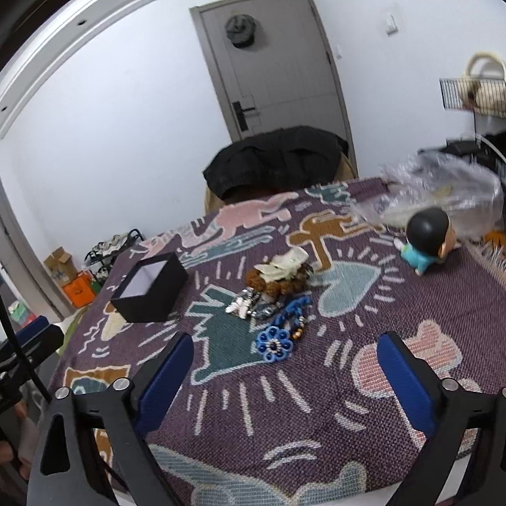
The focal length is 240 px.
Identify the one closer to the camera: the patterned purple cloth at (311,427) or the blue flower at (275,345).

The patterned purple cloth.

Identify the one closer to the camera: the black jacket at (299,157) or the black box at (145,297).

The black box.

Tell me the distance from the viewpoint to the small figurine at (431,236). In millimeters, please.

About 240 millimeters.

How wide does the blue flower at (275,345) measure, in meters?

About 0.038 meters.

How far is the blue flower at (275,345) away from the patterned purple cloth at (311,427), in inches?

About 3.8 inches.

